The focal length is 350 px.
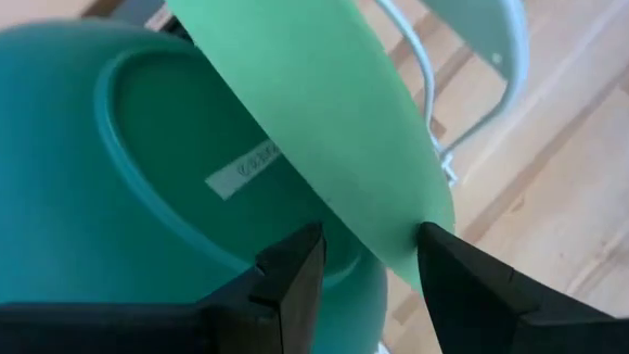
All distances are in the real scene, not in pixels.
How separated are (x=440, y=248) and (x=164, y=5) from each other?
34.9 centimetres

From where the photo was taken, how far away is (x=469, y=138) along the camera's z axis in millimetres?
316

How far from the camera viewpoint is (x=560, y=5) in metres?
0.323

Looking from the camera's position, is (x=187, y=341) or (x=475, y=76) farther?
(x=475, y=76)

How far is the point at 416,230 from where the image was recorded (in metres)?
0.106

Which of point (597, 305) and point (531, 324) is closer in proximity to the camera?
point (531, 324)

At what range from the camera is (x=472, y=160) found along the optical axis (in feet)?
1.036

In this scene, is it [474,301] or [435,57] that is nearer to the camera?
[474,301]

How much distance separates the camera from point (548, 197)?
31.2cm

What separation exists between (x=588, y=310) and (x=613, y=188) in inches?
13.53

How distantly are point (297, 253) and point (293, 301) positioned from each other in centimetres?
1.5

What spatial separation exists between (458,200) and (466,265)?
0.855 feet

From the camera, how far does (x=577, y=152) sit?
0.314m

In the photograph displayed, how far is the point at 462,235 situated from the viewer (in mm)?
312

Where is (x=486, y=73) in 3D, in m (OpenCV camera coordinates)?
(0.161, -0.097, 0.321)

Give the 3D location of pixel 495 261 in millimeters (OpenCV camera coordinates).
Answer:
(39, 18, 74)

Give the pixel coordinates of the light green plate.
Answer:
(335, 110)

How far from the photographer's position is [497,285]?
6.4cm
